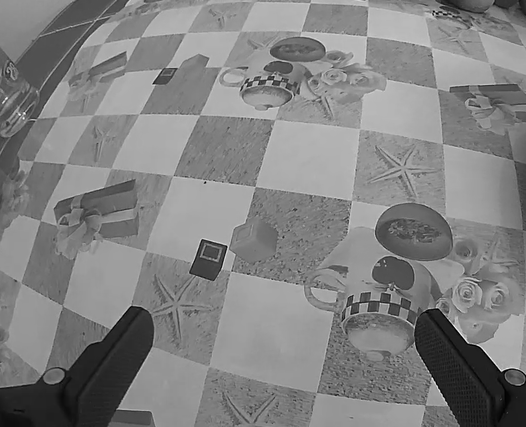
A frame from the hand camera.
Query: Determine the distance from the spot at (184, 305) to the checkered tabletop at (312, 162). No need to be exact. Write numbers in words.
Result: one hundred thirty-one millimetres
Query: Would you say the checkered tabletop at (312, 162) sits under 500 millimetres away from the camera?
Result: yes
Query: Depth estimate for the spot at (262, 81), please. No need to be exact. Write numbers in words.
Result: two hundred sixty-one millimetres
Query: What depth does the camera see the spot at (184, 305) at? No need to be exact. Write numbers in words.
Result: one hundred ninety-three millimetres
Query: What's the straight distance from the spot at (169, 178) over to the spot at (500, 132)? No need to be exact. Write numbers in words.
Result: two hundred seventy-five millimetres
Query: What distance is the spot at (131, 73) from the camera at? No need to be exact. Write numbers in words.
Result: three hundred five millimetres
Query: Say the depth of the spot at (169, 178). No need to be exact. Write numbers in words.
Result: two hundred thirty-five millimetres
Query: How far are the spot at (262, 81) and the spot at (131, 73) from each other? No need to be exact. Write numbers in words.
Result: one hundred fifty-nine millimetres
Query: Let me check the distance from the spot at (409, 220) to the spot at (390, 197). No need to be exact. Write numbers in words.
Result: twenty-one millimetres
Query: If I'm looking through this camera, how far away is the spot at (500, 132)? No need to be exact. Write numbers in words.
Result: two hundred three millimetres
